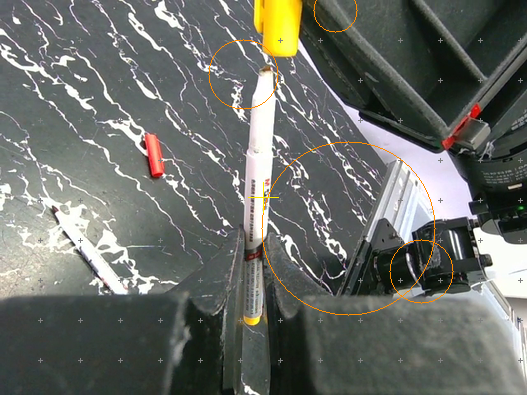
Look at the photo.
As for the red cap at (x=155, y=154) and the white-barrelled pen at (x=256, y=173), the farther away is the red cap.
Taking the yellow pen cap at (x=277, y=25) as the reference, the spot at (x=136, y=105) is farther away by 24 cm.
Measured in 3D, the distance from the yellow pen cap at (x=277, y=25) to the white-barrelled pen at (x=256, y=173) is 5 cm.
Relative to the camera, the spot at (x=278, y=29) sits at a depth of 9 cm.
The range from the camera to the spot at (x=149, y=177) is 31 cm.
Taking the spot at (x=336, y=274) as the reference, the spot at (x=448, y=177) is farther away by 22 cm.
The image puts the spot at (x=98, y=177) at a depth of 28 cm.
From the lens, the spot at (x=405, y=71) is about 11 cm away.
